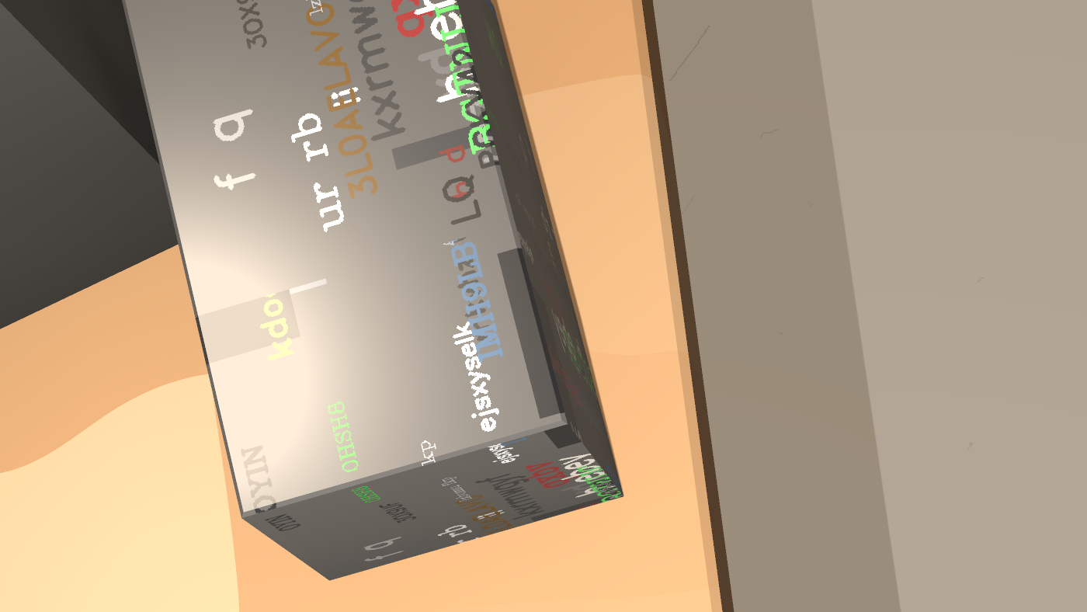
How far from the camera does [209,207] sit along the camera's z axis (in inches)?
25.74

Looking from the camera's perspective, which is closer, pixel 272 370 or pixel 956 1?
pixel 272 370

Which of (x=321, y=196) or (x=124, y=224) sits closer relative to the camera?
(x=321, y=196)

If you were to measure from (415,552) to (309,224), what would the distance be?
0.09 meters

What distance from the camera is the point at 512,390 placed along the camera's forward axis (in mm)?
635

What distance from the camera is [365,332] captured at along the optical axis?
64.2cm

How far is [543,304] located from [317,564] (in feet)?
0.27

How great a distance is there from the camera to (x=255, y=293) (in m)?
0.65

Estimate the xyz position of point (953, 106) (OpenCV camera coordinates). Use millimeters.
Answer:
(204, -100, 1677)

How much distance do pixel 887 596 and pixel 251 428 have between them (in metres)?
1.01

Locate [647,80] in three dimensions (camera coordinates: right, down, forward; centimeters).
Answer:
(2.2, -4.9, 72.5)

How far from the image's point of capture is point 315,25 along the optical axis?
2.163 feet

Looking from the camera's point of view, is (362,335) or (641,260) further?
(641,260)

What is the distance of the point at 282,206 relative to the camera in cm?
65.1

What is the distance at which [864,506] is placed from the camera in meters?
1.64

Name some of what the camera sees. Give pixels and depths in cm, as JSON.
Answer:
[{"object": "box", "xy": [370, 272], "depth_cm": 64.5}]

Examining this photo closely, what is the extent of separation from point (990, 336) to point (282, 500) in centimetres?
104.4

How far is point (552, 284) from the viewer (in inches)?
26.83
